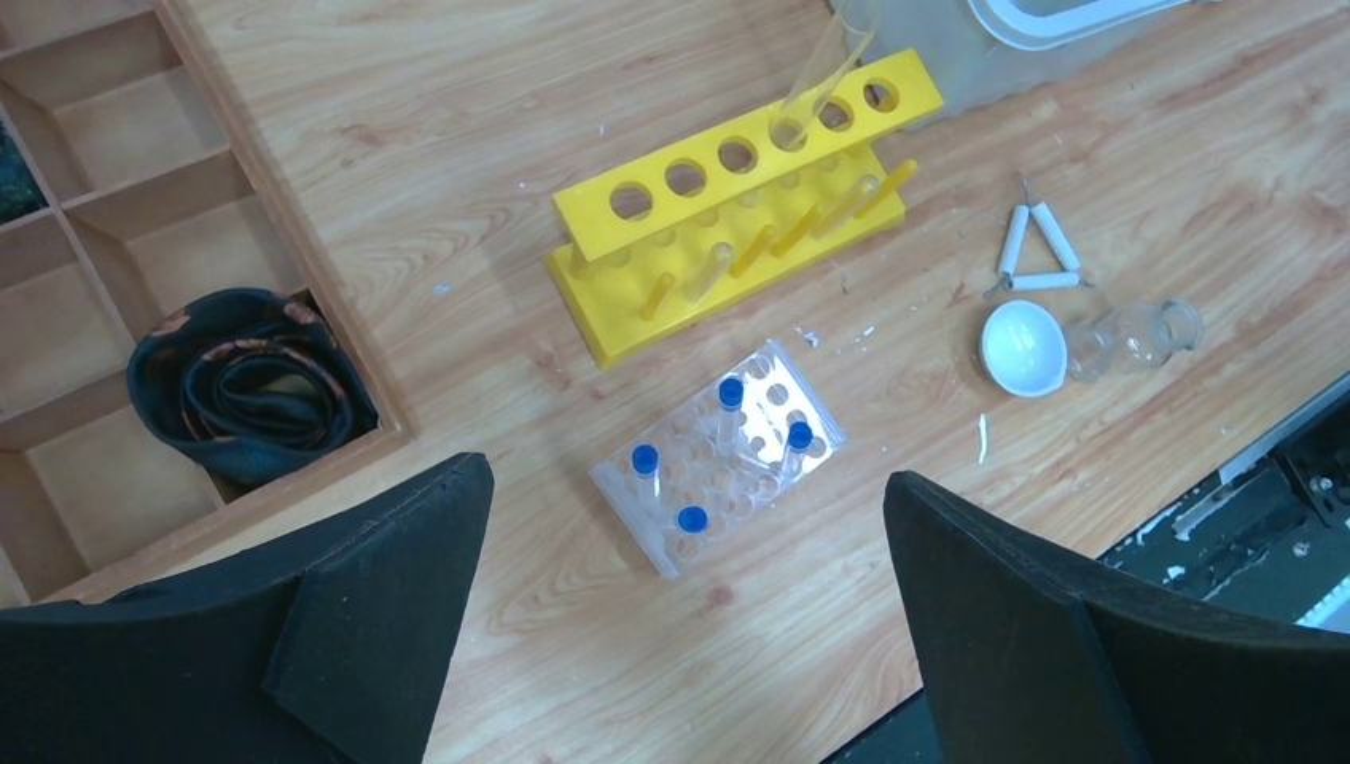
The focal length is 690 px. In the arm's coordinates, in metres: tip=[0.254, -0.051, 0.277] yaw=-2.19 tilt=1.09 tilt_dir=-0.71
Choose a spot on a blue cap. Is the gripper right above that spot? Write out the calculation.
Blue cap: pixel (691, 518)
Where the gripper would land: (606, 511)
Error right in the image ≈ 0.036 m
Error up in the image ≈ -0.005 m
Image right, in the arm's axes = (cos(yaw), sin(yaw)) = (cos(-2.19), sin(-2.19)) = (-0.580, -0.814)
Image up, in the arm's axes = (-sin(yaw), cos(yaw)) = (0.814, -0.580)
Move = error right × image right + error up × image up = 0.036 × (-0.580, -0.814) + (-0.005) × (0.814, -0.580) = (-0.025, -0.026) m
Goal = tip + move = (0.254, -0.051) + (-0.025, -0.026) = (0.229, -0.077) m
Length of the move = √((-0.025)² + (-0.026)²) = 0.036 m
Lined up (within 0.02 m)? 0.036 ≥ 0.02, so no
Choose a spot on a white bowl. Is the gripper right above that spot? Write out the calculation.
White bowl: pixel (1024, 349)
Where the gripper would land: (606, 511)
Error right in the image ≈ 0.274 m
Error up in the image ≈ 0.114 m
Image right, in the arm's axes = (cos(yaw), sin(yaw)) = (cos(-2.19), sin(-2.19)) = (-0.580, -0.814)
Image up, in the arm's axes = (-sin(yaw), cos(yaw)) = (0.814, -0.580)
Move = error right × image right + error up × image up = 0.274 × (-0.580, -0.814) + 0.114 × (0.814, -0.580) = (-0.066, -0.289) m
Goal = tip + move = (0.254, -0.051) + (-0.066, -0.289) = (0.188, -0.340) m
Length of the move = √((-0.066)² + (-0.289)²) = 0.296 m
Lined up (within 0.02 m)? 0.296 ≥ 0.02, so no
